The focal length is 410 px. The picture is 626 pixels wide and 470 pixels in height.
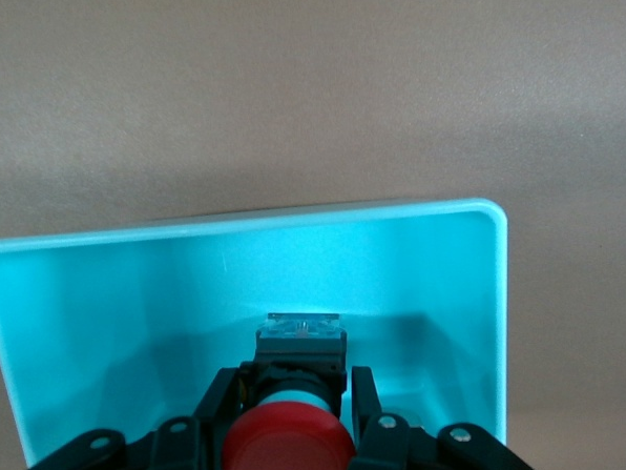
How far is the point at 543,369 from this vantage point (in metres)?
0.190

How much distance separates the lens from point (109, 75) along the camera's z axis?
0.555 ft

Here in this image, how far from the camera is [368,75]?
0.547 ft

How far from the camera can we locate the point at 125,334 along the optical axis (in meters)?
0.172

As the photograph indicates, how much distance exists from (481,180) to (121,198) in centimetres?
15.7

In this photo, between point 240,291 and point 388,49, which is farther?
point 240,291

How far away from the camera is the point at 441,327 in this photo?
0.162m

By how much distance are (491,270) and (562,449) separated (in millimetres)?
150

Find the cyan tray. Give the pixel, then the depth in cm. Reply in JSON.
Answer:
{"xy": [109, 293], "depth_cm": 16.3}

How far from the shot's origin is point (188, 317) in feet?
0.616

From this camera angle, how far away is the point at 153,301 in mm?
186

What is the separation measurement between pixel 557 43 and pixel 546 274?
9.8 centimetres

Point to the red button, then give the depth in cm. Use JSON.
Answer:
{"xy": [288, 447], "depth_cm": 11.0}

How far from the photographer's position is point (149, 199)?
0.585 ft

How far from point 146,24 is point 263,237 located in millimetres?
98

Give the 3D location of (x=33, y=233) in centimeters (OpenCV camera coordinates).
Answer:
(-12.5, 0.0, 18.3)

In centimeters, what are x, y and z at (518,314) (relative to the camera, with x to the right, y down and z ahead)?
(9.5, 3.7, 18.5)

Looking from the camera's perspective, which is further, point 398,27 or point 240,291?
point 240,291

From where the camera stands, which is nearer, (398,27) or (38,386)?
(38,386)
